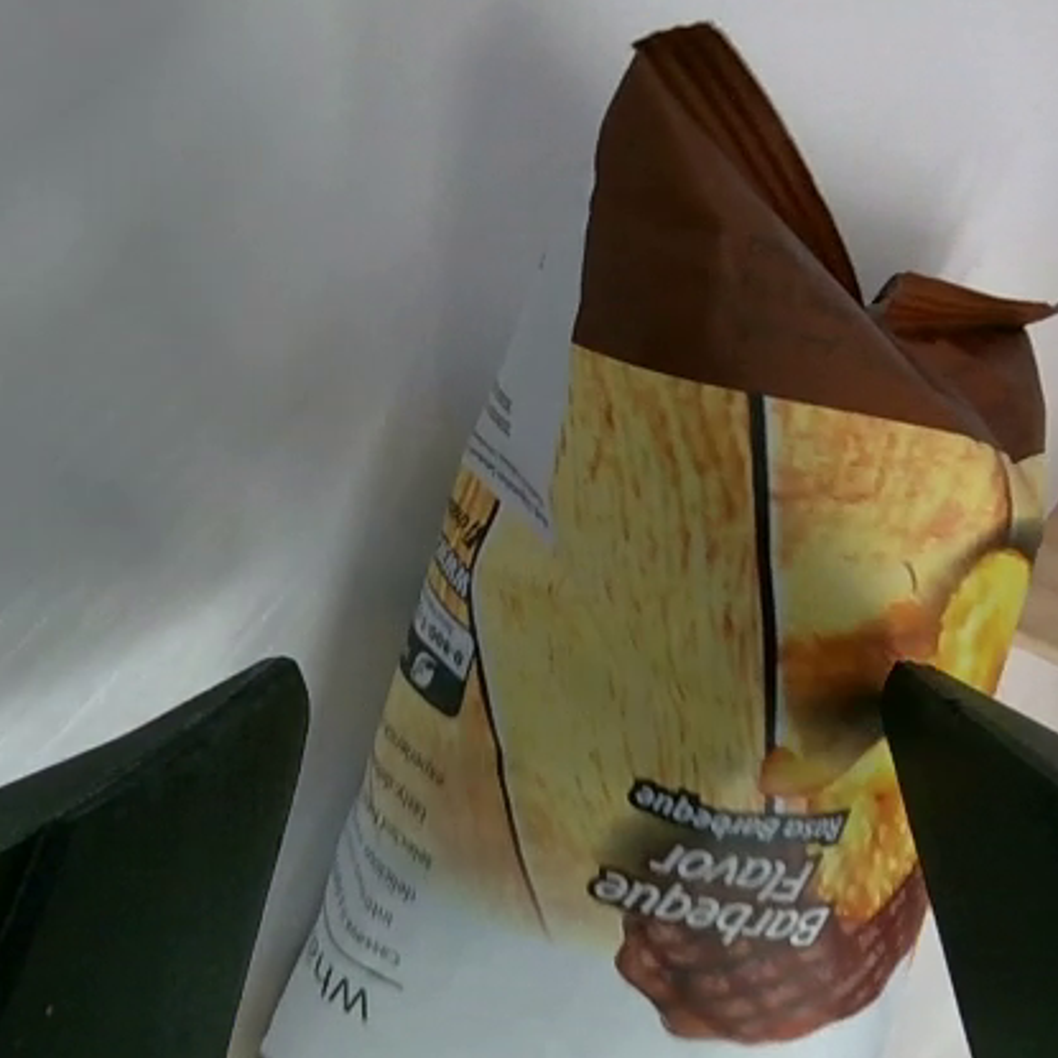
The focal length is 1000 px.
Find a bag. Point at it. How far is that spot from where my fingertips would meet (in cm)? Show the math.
Where the fingertips would meet: at (600, 686), depth ≈ 14.9 cm
Bag: at (623, 911), depth ≈ 16.0 cm
Ahead = object depth - fingertip depth = 16.0 - 14.9 = 1.1 cm
Right of the fingertips ≈ 0.4 cm
Down from the fingertips ≈ 3.8 cm
Total distance = √(ahead² + right² + down²) = √(1.1² + 0.4² + 3.8²) = 4.0 cm
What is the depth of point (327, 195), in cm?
15.6
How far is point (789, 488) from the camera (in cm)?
13.5
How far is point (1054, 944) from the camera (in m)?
0.095
